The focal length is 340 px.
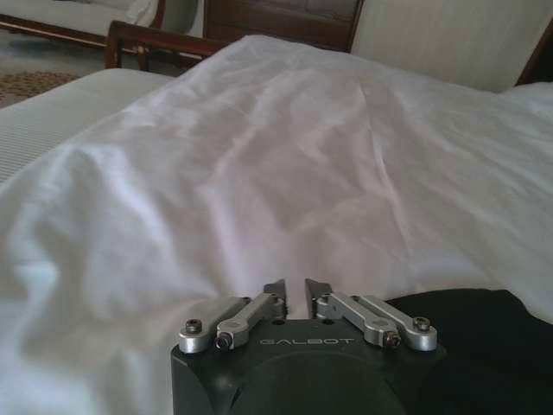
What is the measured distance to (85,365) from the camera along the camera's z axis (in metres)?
0.187

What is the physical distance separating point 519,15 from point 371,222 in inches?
135.38

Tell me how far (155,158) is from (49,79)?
2512mm

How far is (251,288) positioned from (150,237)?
0.318ft

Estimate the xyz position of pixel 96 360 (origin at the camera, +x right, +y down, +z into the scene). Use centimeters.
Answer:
(-10.2, 8.4, 19.0)

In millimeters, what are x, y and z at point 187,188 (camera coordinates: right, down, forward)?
(-90, -23, 343)

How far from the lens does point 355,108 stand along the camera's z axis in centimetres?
65.9

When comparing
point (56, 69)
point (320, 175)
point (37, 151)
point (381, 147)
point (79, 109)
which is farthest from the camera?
point (56, 69)

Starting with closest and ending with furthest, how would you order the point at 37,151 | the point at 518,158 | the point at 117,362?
1. the point at 117,362
2. the point at 518,158
3. the point at 37,151

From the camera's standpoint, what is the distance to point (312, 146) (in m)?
0.487

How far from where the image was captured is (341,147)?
0.499 meters

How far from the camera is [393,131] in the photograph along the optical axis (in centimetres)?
59.9

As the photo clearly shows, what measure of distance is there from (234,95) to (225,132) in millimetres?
203

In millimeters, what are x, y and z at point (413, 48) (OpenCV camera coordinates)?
(1188, -1423, 2945)

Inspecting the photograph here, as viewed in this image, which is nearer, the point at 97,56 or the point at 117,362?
the point at 117,362

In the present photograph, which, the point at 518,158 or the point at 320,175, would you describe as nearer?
the point at 320,175

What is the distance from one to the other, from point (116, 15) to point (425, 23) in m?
2.483

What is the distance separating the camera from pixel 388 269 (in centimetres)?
29.1

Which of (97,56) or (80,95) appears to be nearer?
(80,95)

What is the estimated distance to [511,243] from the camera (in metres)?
0.378

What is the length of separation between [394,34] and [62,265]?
3292 millimetres

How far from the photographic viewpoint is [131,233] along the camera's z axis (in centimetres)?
28.5

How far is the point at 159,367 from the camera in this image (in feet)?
0.637
